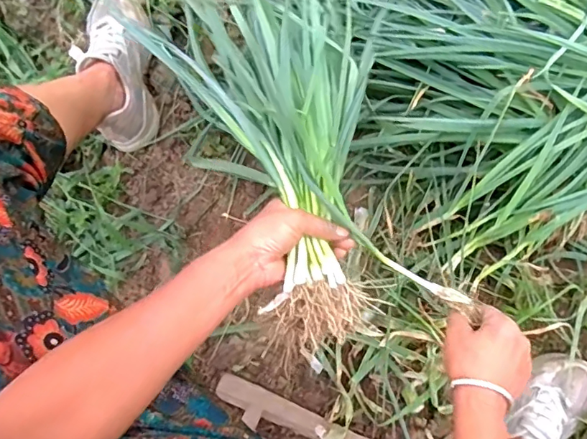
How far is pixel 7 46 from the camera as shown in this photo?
79.3 centimetres

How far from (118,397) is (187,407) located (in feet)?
0.302

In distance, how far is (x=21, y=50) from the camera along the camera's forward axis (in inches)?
31.77

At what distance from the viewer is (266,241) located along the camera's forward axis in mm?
450

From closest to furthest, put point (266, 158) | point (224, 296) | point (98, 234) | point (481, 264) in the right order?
1. point (224, 296)
2. point (266, 158)
3. point (481, 264)
4. point (98, 234)

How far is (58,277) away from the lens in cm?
41.5

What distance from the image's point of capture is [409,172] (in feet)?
2.234

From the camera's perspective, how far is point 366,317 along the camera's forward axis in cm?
70.2

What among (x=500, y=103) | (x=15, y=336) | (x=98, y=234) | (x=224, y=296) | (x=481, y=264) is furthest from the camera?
(x=98, y=234)

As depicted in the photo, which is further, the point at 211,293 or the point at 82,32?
the point at 82,32

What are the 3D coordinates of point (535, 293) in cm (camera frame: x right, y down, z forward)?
(33.9, 10.1, 67.4)

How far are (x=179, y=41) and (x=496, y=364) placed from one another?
2.234 ft

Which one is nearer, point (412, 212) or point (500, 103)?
point (500, 103)

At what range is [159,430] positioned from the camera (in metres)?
0.424

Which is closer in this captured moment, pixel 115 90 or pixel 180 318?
pixel 180 318

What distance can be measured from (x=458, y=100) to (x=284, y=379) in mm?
463

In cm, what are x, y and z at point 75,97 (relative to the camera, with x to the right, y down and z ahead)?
(-27.5, -15.7, 61.7)

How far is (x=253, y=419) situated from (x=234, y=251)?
355 millimetres

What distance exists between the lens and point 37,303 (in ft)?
1.299

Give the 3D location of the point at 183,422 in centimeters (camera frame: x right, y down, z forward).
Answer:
(-9.6, 17.8, 44.6)

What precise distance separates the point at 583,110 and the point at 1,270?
1.968 ft

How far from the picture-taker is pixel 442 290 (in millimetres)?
501

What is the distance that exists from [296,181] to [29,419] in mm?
292
